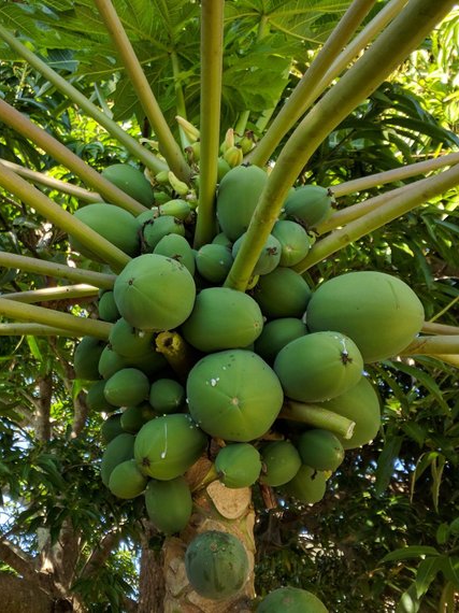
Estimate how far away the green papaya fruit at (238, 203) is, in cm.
150.1
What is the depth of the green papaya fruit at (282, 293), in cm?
148.6
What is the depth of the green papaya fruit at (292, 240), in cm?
147.2
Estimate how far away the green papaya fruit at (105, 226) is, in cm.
163.5
